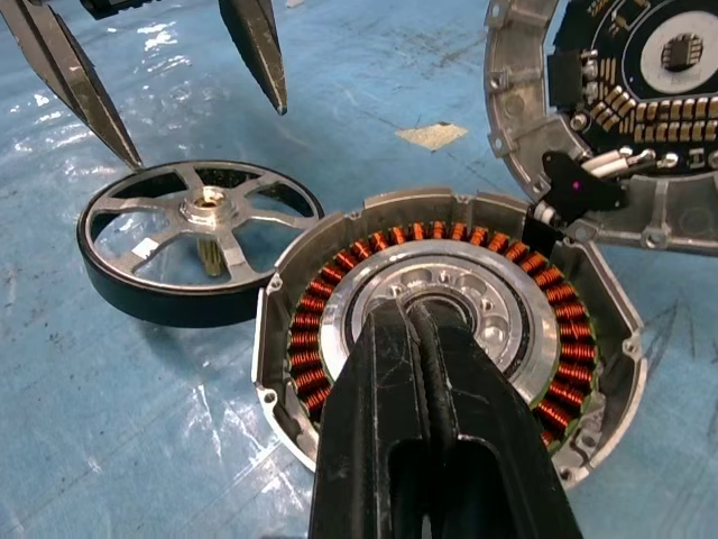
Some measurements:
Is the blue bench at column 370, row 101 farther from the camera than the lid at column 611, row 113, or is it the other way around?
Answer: blue bench
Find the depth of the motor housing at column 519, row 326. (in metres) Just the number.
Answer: 0.110
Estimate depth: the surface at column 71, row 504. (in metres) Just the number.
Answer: 0.121
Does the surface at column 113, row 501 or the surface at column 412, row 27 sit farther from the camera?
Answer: surface at column 412, row 27
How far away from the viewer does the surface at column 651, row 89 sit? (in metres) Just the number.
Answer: 0.104
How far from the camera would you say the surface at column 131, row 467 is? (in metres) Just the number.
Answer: 0.127
